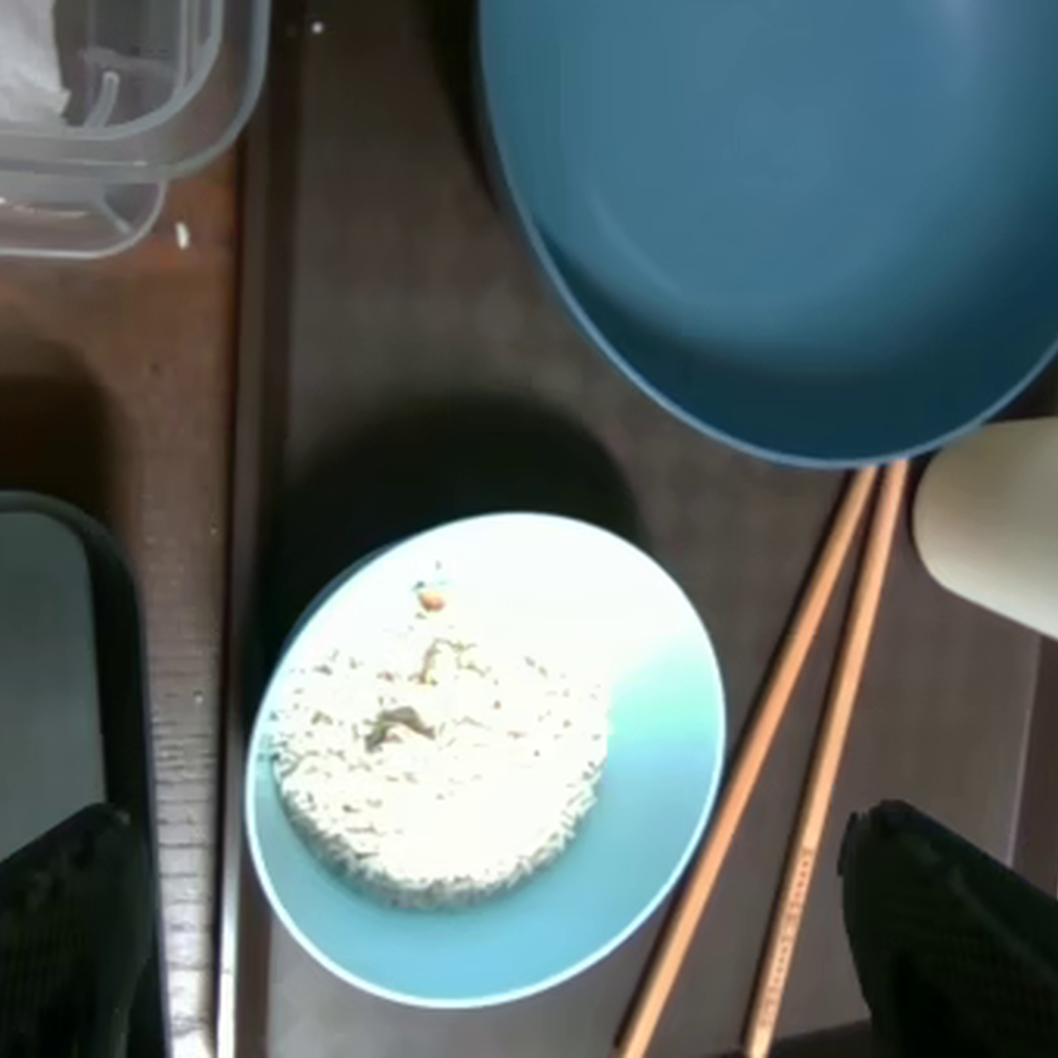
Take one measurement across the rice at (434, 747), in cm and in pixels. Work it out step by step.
Physical size ≈ 7.5 cm
Endpoints: (337, 870), (519, 641)
Size in the image = sqrt((519 - 337)^2 + (870 - 641)^2) = 293 px
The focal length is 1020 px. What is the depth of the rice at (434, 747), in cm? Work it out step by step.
Distance = focal length * physical size / size in the image = 1020 * 7.5 / 293 = 26.1 cm
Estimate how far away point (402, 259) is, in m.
0.260
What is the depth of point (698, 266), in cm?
29.0
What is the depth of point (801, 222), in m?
0.301
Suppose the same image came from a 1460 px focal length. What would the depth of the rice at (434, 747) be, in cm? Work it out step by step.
Distance = focal length * physical size / size in the image = 1460 * 7.5 / 293 = 37.4 cm
